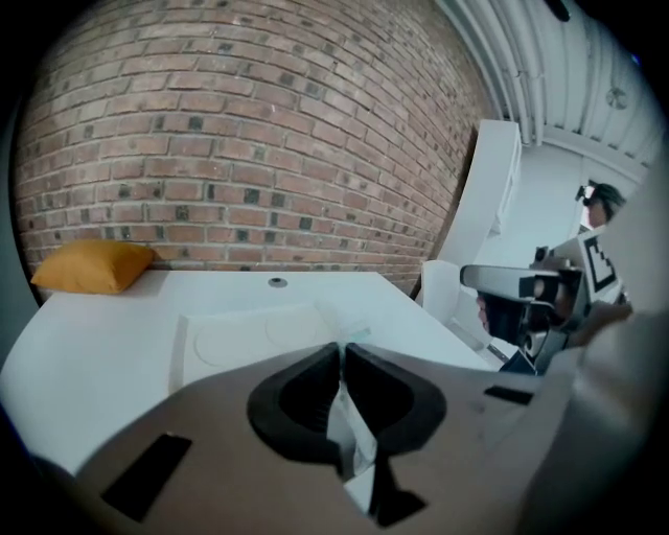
How much distance separates the camera from the point at (x=385, y=332) in inches? A rough figure will do. Digits only.
Answer: 15
What's the distance to the point at (x=416, y=134) from the camera position in inches? A rough figure will do. Digits only.
Answer: 21
Between the point at (x=425, y=191) and the point at (x=385, y=332), what's the distance in inches? A rough figure will do. Digits only.
Answer: 29
